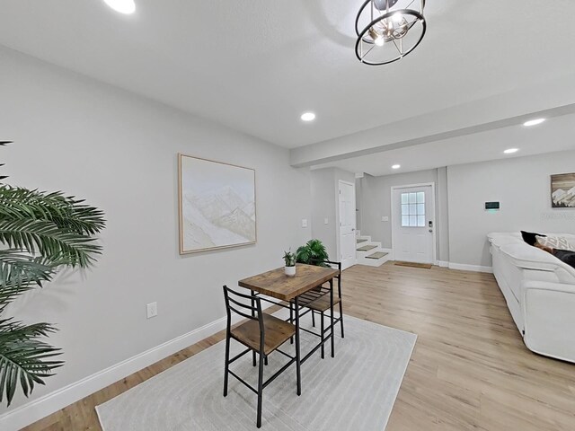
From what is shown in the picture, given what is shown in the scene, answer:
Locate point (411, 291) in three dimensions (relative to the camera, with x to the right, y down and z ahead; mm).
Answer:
(2048, 1259, 3838)

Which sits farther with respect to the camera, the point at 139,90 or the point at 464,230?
the point at 464,230

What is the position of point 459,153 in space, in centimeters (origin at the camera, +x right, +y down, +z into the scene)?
(308, -112, 414)

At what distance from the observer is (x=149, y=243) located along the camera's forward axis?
2.08 meters

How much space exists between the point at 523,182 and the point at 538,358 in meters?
3.88

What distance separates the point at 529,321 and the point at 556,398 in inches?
26.4

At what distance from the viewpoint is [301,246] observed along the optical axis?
151 inches

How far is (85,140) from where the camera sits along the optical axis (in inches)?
69.4

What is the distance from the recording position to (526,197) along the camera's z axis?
448cm

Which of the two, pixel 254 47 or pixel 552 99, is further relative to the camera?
pixel 552 99

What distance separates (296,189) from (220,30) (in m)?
2.62

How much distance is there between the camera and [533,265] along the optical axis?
7.37 ft

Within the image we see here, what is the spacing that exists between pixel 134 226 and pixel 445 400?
2.75m

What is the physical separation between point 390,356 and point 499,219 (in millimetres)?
4407

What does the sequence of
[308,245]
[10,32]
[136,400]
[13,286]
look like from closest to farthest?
[13,286] → [10,32] → [136,400] → [308,245]

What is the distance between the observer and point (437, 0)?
1.19 meters

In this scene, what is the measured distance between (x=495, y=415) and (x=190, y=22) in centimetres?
307

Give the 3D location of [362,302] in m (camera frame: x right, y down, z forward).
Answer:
(1.11, 1.29, 3.44)

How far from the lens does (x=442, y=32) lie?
139 cm

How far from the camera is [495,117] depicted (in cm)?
211

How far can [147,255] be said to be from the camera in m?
2.07

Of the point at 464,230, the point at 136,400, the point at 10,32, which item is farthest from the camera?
the point at 464,230
